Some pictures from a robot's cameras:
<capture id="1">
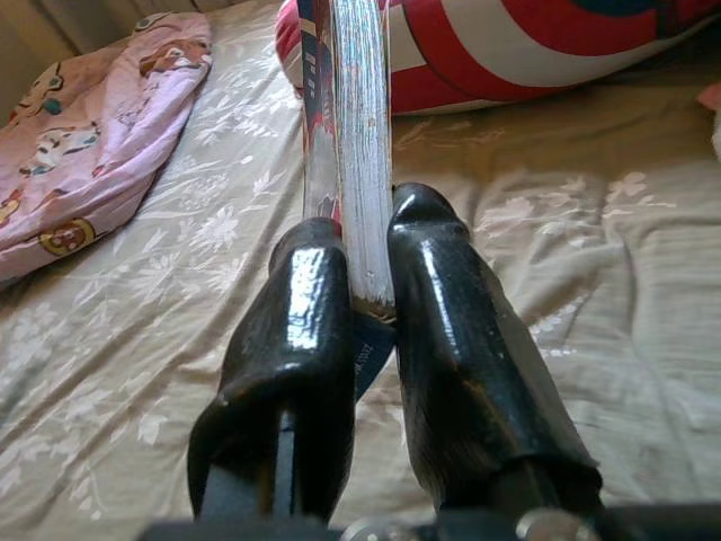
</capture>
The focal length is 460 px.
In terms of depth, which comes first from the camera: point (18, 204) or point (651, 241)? Point (651, 241), by the look of it.
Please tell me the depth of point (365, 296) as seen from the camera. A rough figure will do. It's about 3 in away.
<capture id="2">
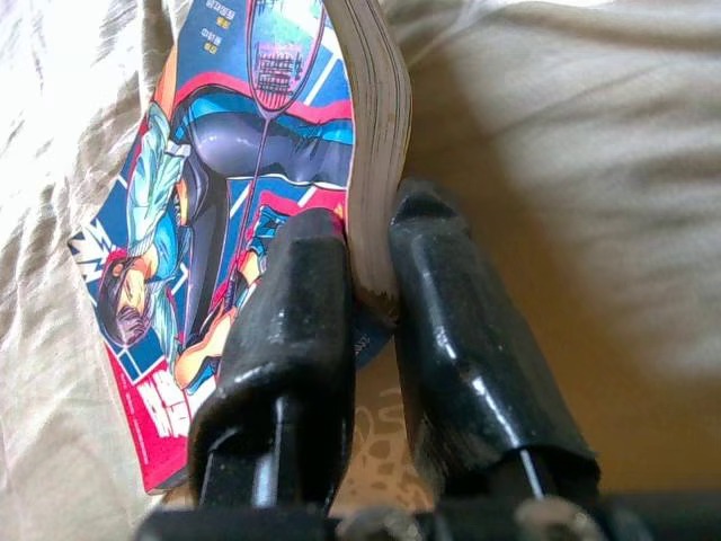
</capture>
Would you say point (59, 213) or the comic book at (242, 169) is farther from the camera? The farther one is point (59, 213).
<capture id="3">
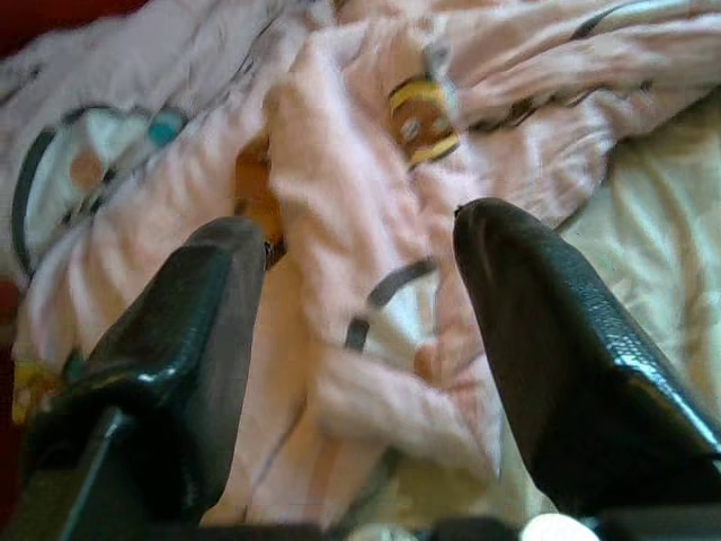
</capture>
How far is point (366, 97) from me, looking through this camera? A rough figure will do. 13 in, roughly.
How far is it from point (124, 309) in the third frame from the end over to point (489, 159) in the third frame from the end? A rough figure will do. Close to 21 in.
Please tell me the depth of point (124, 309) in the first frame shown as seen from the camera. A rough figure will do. Depth: 25 in.
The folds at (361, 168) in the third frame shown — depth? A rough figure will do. Its depth is about 11 in.
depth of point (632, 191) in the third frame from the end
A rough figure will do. 19 in from the camera.
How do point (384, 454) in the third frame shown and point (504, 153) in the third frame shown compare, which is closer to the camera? Looks like point (384, 454) in the third frame shown.
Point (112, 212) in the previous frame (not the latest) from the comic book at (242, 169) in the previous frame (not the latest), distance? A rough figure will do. Around 5 in.
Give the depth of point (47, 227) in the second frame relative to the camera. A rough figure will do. It's 11 in away.
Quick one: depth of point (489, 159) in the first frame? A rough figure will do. The camera is 22 in from point (489, 159) in the first frame.
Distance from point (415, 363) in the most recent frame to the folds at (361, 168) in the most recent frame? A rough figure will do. ~5 in
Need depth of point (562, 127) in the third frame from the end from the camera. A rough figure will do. 22 in.
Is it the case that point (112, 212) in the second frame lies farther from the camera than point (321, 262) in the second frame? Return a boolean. True
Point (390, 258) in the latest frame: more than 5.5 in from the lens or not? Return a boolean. True
